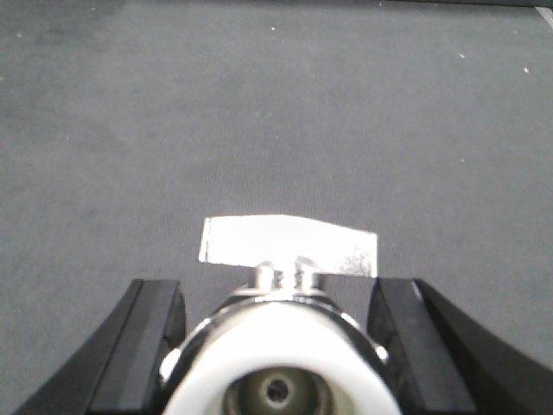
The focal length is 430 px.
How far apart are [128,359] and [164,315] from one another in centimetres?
1.4

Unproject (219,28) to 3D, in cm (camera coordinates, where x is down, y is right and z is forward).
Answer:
(-27.7, -9.4, 72.2)

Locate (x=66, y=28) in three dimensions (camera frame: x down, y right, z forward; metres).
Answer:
(-0.268, -0.340, 0.699)

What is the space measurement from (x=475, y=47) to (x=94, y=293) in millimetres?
666

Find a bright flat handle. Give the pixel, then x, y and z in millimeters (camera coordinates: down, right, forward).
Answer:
[289, 245], at (17, 5, 139)

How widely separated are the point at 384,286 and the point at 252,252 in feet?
0.164

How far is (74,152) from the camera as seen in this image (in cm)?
52.0

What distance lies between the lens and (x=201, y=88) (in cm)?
62.3

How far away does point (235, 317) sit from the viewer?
95 millimetres

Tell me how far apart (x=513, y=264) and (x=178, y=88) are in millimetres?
478

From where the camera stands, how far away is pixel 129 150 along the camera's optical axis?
522 millimetres

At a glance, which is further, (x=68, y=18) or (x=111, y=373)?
(x=68, y=18)

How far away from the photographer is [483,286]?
409 mm

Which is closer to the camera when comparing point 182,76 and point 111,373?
point 111,373

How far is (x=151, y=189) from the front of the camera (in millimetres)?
473

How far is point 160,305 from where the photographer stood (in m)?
0.099

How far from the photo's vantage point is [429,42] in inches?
28.31

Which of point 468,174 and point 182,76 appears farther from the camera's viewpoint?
point 182,76

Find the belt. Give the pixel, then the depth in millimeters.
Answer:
(260, 113), 582 millimeters
